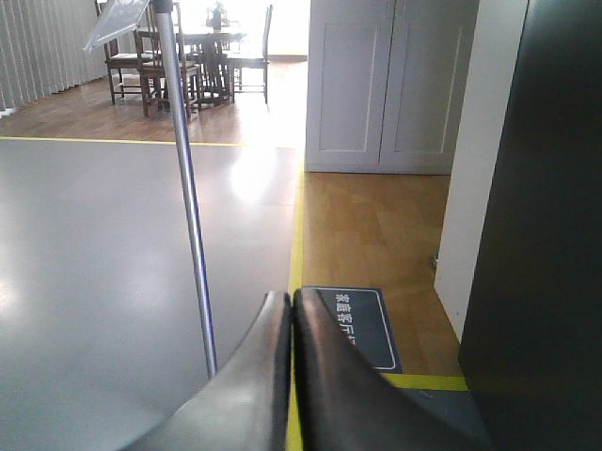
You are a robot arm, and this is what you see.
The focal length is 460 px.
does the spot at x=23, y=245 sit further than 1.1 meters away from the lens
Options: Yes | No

Yes

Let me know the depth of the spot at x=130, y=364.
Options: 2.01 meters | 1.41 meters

1.41 meters

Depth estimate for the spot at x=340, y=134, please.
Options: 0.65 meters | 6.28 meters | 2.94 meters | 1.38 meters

2.94 meters

